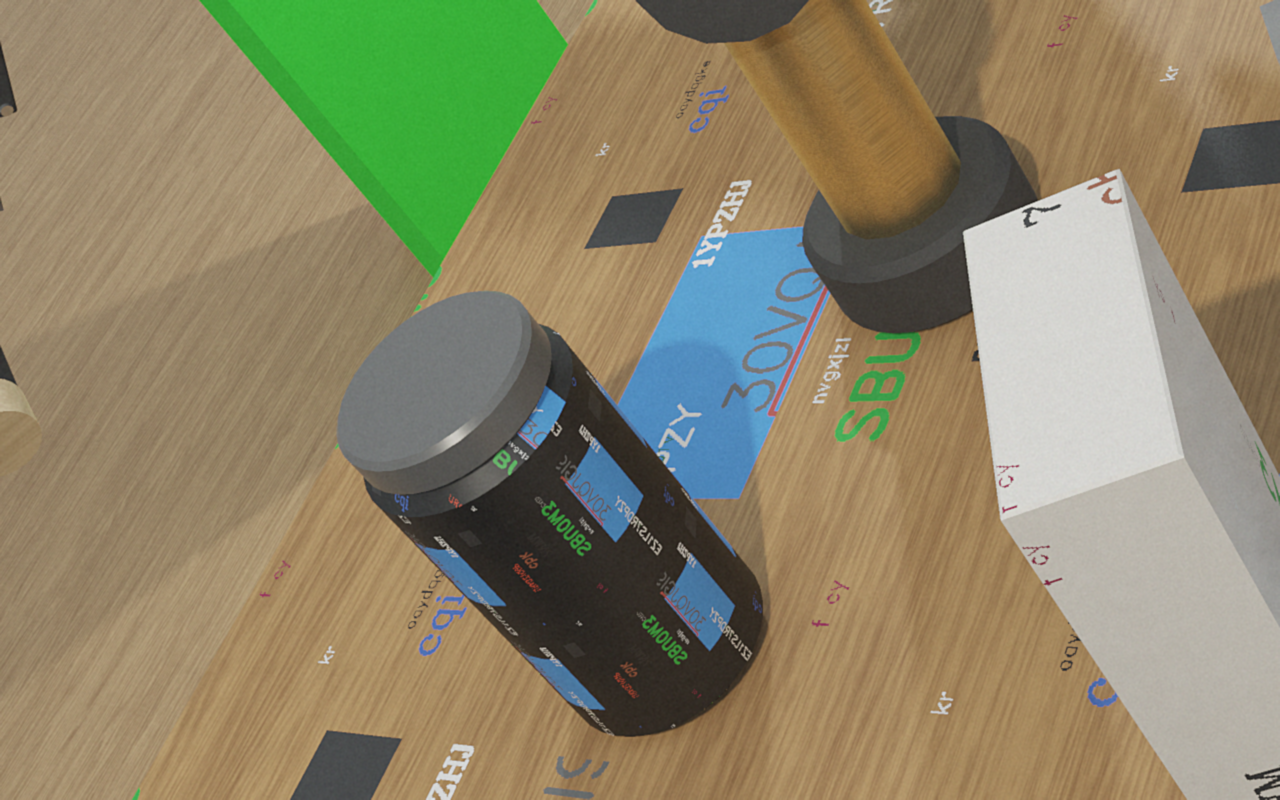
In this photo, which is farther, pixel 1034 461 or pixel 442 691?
pixel 442 691

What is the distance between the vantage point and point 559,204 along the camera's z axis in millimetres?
914

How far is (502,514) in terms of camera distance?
1.946ft

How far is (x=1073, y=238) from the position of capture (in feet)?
1.473

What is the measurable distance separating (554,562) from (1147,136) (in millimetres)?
284

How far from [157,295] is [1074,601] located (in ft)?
7.452

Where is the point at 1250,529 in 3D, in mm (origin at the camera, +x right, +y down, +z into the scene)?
(132, 28, 441)

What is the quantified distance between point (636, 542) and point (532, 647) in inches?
2.01

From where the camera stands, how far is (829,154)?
69.6cm

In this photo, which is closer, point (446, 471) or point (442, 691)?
point (446, 471)

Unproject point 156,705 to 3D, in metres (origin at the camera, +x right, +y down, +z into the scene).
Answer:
(-0.475, 0.300, 2.008)

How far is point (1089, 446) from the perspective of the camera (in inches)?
16.01

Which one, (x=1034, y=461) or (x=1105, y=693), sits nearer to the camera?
(x=1034, y=461)

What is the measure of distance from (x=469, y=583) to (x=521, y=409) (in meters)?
0.065

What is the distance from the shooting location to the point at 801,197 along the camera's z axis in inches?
32.39

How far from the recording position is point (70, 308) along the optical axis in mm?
2683

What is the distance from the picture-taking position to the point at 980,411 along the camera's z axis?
69.0 cm
